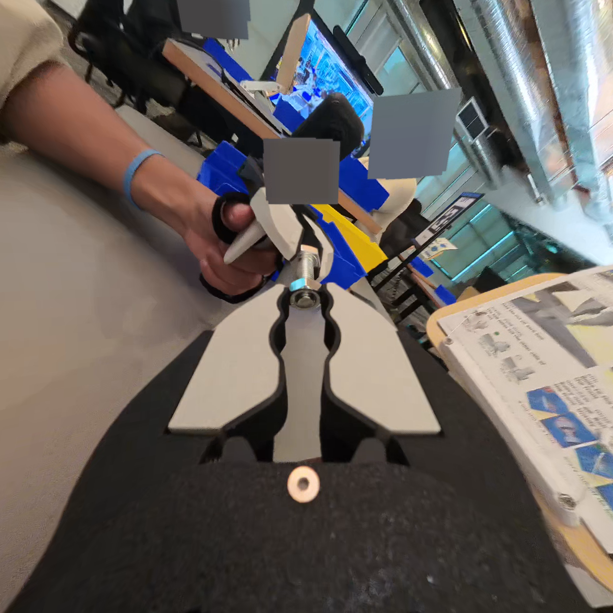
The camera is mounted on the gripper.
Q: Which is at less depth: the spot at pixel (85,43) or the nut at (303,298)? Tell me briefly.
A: Going with the nut at (303,298).
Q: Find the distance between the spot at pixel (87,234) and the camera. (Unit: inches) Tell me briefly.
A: It's about 10.1 inches away.
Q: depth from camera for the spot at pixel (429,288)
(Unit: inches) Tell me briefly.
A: Roughly 105.1 inches.
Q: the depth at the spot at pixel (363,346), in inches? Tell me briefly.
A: About 3.4 inches.
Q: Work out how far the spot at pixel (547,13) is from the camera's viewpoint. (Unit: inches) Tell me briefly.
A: 84.6 inches or so.
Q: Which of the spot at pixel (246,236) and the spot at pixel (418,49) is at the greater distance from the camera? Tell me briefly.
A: Probably the spot at pixel (418,49).
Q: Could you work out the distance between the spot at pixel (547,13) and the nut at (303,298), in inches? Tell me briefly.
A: About 147.9 inches apart.
